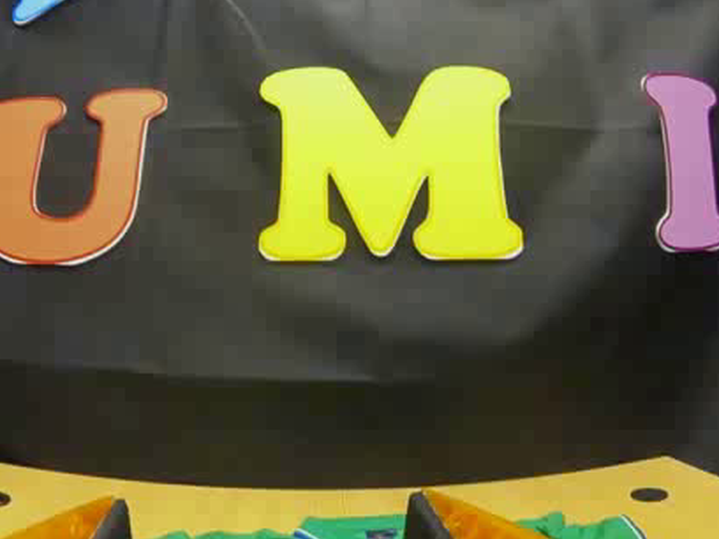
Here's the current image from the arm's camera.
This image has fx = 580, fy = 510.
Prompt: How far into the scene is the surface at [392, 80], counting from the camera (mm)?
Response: about 738 mm

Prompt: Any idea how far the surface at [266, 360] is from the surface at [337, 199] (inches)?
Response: about 9.7 in

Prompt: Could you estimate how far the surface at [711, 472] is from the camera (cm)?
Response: about 67.5 cm

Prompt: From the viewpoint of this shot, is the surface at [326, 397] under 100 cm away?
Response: yes

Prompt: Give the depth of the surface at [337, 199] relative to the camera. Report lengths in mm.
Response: about 712 mm

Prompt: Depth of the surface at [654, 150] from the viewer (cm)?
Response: about 72.0 cm

